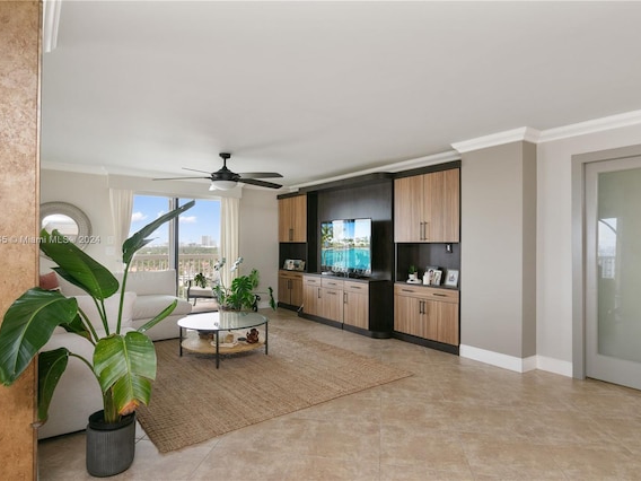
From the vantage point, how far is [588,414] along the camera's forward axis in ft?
10.3

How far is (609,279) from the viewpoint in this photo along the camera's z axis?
3.92 meters

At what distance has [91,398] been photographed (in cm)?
275

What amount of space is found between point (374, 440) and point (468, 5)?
8.76 feet

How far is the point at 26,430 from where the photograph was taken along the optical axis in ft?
6.06

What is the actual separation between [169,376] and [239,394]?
2.95 feet

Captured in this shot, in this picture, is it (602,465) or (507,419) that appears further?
(507,419)

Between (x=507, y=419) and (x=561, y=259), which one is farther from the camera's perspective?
(x=561, y=259)

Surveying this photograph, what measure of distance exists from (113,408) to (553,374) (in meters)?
4.11

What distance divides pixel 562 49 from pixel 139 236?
2.83m

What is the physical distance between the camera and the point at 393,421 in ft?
9.75

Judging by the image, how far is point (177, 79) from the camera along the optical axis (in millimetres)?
2881

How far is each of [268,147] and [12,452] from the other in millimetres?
3807

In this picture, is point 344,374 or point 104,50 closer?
point 104,50

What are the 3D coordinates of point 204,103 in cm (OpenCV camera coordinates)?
(-100, -118, 338)

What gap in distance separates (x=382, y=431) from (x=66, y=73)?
3.42 meters

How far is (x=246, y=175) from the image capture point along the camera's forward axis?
4.69m

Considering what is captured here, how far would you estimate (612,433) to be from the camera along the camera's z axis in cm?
284

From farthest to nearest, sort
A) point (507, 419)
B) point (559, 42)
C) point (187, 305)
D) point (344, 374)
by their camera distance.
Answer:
point (187, 305) > point (344, 374) > point (507, 419) > point (559, 42)

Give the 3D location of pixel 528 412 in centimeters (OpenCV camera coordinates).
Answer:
(167, 138, 317)

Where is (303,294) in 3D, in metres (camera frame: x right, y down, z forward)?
(-0.33, 1.00, 7.29)

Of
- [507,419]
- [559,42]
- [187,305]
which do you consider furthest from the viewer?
[187,305]

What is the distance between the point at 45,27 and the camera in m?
2.11
